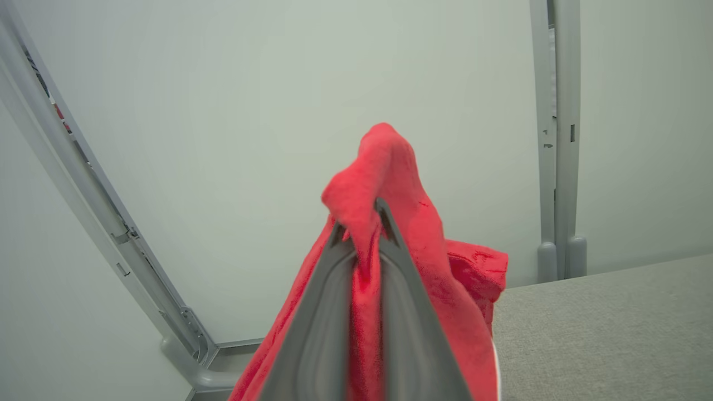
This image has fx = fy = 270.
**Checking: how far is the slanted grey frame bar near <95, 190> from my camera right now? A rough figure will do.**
56 centimeters

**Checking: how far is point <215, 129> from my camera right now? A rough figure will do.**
57 centimeters

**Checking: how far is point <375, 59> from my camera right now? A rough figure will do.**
49 centimeters

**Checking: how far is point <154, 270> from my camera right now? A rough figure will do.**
66 centimeters

